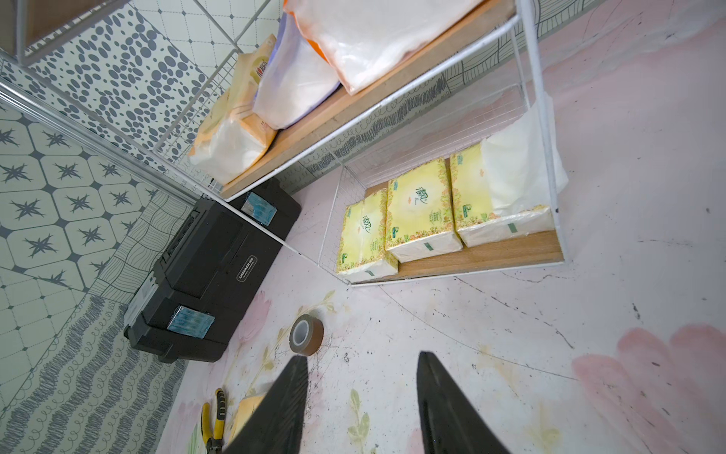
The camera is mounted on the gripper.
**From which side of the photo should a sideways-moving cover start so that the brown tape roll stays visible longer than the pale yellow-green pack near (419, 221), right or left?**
right

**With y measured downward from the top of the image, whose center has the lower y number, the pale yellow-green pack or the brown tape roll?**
the pale yellow-green pack

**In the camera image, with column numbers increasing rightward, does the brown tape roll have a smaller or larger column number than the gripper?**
smaller

